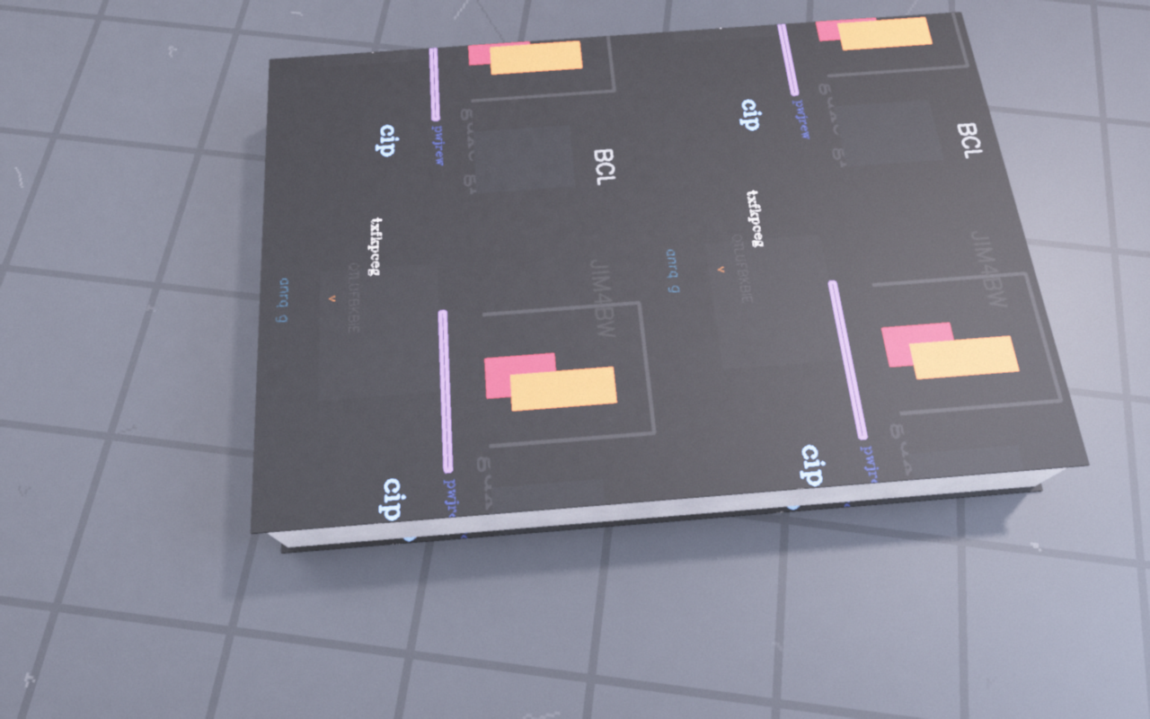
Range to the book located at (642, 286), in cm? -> 28 centimetres
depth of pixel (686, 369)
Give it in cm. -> 27 centimetres
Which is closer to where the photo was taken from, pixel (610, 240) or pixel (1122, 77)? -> Pixel (610, 240)
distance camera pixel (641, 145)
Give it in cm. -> 30 centimetres
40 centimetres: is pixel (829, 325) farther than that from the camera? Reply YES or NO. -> NO
